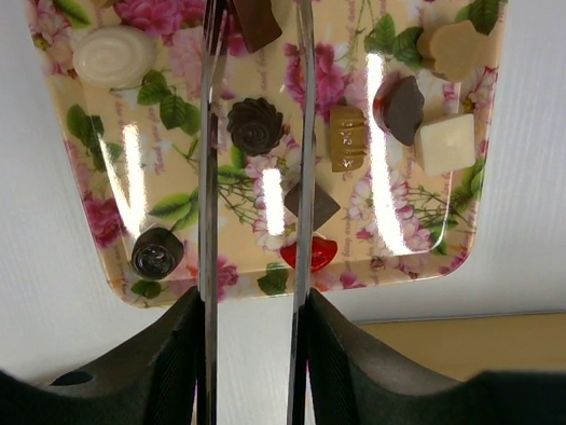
Q1. Which side of the frame, right or left, holds the floral tray at column 403, row 225?
A1. right

Q2. If the dark swirl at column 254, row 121 is tapped gently on its left side as the camera sees it, so it shifts a bit, are the white block at column 444, row 142 and the dark swirl closer together or further apart afterwards?
A2. closer together

Q3. If the dark swirl slid into the white block at column 444, row 142, which way would the white block at column 444, row 142 get knocked from the camera's view, right or left?
A3. right

